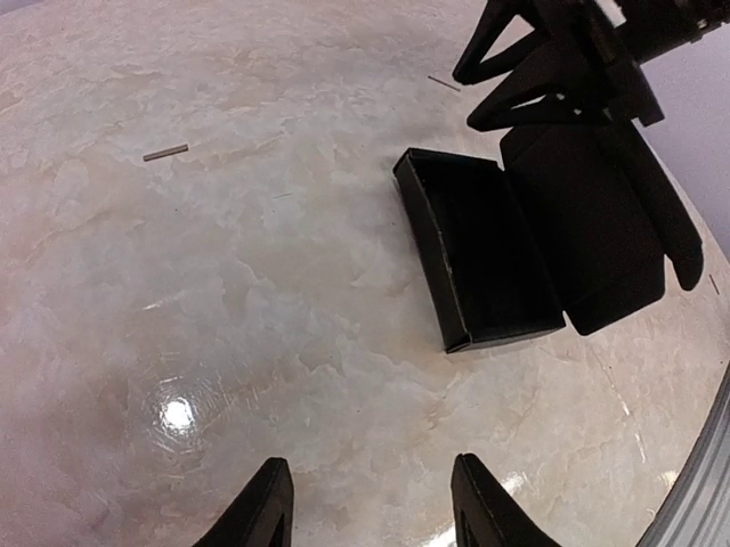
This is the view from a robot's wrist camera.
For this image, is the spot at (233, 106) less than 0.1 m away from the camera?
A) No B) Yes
A
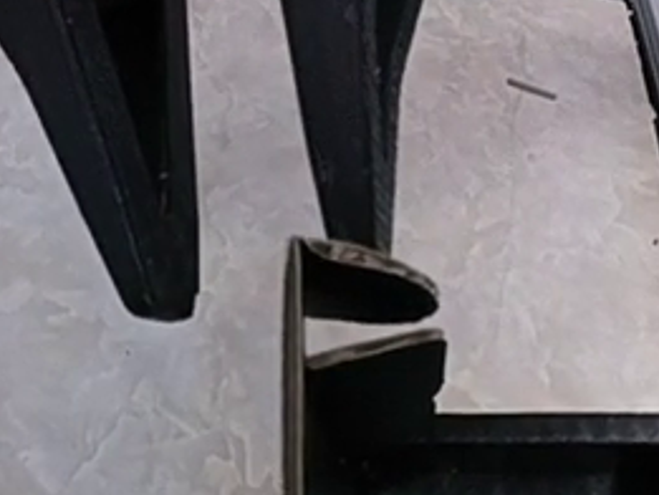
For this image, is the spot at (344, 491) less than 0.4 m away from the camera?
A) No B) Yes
B
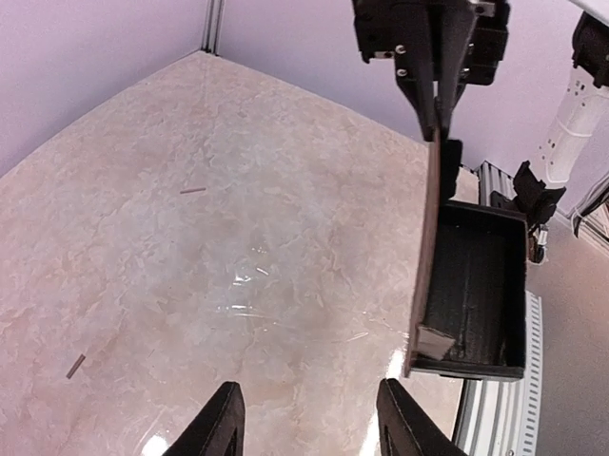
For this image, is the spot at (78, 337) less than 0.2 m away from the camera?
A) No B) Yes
A
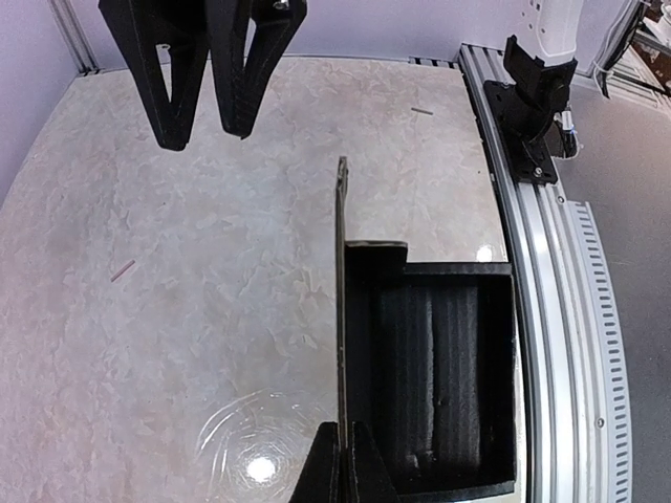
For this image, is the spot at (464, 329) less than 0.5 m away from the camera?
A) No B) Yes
B
